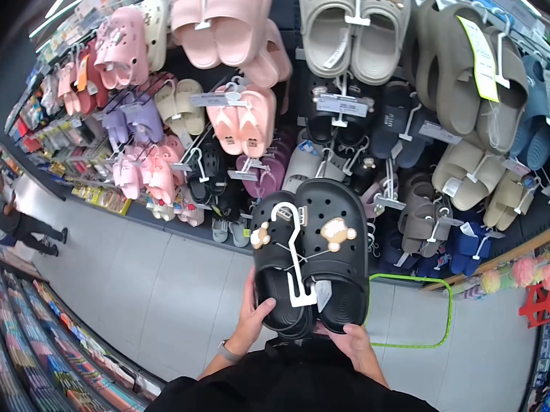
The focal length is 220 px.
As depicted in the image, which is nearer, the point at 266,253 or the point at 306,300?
the point at 306,300

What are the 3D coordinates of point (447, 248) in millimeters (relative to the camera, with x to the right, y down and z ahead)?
(795, 183, 780)

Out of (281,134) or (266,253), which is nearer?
(266,253)

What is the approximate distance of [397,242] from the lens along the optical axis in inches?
38.87

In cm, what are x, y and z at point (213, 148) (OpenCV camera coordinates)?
(-27.7, -25.9, 94.5)

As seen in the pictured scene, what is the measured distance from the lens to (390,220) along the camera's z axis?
999 mm

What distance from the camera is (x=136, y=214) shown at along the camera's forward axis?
1.79 metres

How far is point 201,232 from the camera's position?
155.2cm

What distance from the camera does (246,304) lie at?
0.38 m

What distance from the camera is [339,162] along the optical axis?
0.87 m

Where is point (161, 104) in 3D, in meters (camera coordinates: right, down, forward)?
(-0.470, -0.419, 0.750)

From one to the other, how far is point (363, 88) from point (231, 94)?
369 millimetres

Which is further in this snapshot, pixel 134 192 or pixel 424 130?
pixel 134 192

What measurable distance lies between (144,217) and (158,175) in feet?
3.36

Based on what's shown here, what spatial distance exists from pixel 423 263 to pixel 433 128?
1015 millimetres

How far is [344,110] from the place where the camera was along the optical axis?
408mm

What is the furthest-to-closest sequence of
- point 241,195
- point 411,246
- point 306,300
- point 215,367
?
point 241,195 > point 411,246 > point 215,367 > point 306,300

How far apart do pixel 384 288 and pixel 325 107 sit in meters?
1.46

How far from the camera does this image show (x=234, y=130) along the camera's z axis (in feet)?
2.20

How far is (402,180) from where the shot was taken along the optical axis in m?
0.87

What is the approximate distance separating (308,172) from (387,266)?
796mm

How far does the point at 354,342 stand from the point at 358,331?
37 mm

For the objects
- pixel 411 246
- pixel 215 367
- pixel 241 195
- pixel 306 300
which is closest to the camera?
pixel 306 300
